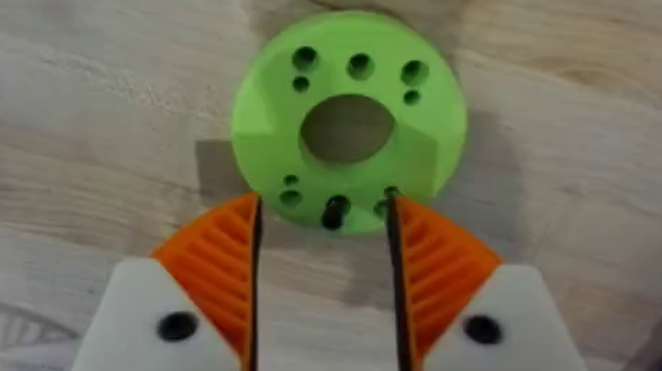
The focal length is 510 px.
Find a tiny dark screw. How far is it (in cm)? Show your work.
Position in the image: (333, 212)
Edges: (328, 229), (341, 196)
Apparent size = sqrt((341 - 328)**2 + (229 - 196)**2) = 35 px
Physical size ~ 1.4 cm
Distance from the camera = focal length * physical size / apparent size = 510 * 1.4 / 35 = 20.4 cm
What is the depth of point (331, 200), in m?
0.206
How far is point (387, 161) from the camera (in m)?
0.200
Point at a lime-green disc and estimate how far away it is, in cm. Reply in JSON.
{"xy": [269, 126], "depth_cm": 18.9}
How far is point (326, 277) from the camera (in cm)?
25.3
